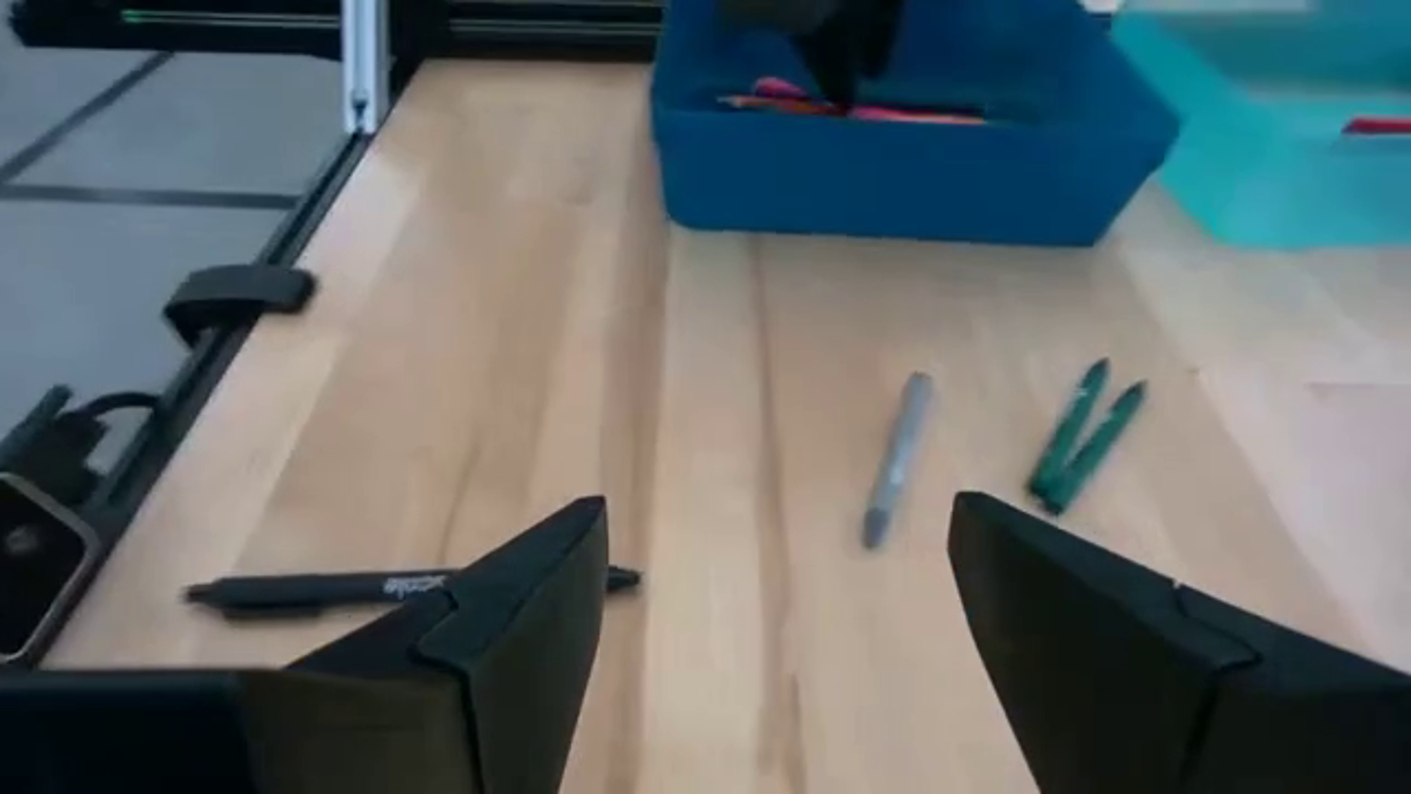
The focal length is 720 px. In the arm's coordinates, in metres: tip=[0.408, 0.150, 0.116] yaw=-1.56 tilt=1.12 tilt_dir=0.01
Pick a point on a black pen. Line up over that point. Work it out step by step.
Black pen: pixel (378, 589)
Where the gripper would land: (749, 774)
Offset right in the image: about -0.118 m
Offset up in the image: about 0.051 m
Image right, in the arm's axes = (cos(yaw), sin(yaw)) = (cos(-1.56), sin(-1.56)) = (0.011, -1.000)
Image up, in the arm's axes = (-sin(yaw), cos(yaw)) = (1.000, 0.011)
Move = offset right * image right + offset up * image up = -0.118 * (0.011, -1.000) + 0.051 * (1.000, 0.011) = (0.050, 0.119) m
New position = tip + move = (0.408, 0.150) + (0.050, 0.119) = (0.458, 0.269) m
Length of the move = sqrt(0.050^2 + 0.119^2) = 0.129 m
Already lined up (within 0.02 m)? 0.129 >= 0.02, so no
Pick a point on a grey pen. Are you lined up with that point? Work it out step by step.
Grey pen: pixel (891, 459)
Where the gripper would land: (749, 774)
Offset right in the image: about 0.058 m
Offset up in the image: about 0.111 m
Image right, in the arm's axes = (cos(yaw), sin(yaw)) = (cos(-1.56), sin(-1.56)) = (0.011, -1.000)
Image up, in the arm's axes = (-sin(yaw), cos(yaw)) = (1.000, 0.011)
Move = offset right * image right + offset up * image up = 0.058 * (0.011, -1.000) + 0.111 * (1.000, 0.011) = (0.112, -0.057) m
New position = tip + move = (0.408, 0.150) + (0.112, -0.057) = (0.520, 0.093) m
Length of the move = sqrt(0.112^2 + (-0.057)^2) = 0.126 m
Lined up (within 0.02 m)? 0.126 >= 0.02, so no
